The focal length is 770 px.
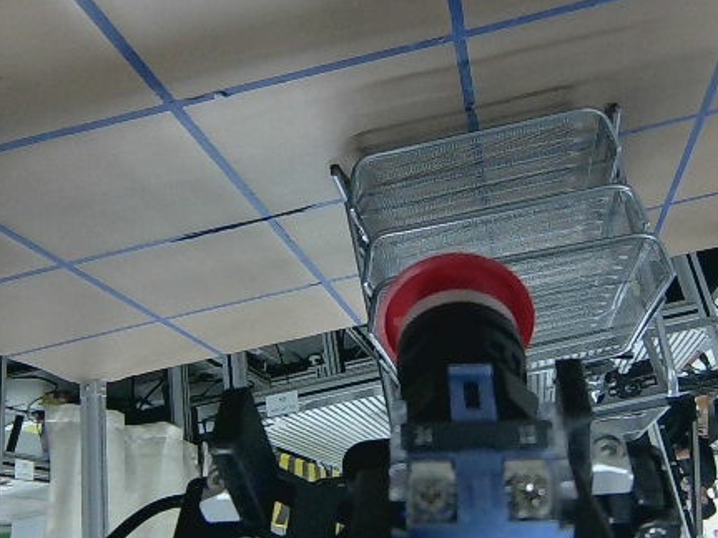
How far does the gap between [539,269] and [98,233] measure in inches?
18.34

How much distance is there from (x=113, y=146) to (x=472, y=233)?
353 mm

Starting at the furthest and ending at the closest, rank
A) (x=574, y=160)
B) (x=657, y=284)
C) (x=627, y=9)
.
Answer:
(x=574, y=160), (x=657, y=284), (x=627, y=9)

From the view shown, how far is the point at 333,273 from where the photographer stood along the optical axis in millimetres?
1059

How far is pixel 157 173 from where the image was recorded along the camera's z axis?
742mm

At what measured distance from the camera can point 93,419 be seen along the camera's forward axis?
1401 mm

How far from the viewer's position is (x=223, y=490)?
0.721 ft

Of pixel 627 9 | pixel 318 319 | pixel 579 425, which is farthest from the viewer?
pixel 318 319

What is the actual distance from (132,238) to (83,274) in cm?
11.4

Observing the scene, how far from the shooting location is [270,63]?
606mm

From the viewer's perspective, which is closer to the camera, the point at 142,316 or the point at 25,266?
the point at 25,266

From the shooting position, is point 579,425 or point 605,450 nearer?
point 579,425

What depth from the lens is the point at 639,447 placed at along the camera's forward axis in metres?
0.218

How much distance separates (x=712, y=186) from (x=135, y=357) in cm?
91.0

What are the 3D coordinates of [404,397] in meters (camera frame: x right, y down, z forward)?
(0.010, 0.027, 0.161)

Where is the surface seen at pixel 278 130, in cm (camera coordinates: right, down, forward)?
(-7.3, -12.6, 69.8)

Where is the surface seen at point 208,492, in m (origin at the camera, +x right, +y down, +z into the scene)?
(-0.042, 0.062, 0.221)

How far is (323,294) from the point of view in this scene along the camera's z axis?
1135 millimetres

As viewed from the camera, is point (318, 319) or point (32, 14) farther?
point (318, 319)

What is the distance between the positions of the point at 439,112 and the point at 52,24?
1.096 ft

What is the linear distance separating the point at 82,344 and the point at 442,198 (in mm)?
643

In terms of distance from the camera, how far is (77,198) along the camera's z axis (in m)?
0.765

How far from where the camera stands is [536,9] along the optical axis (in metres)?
0.586
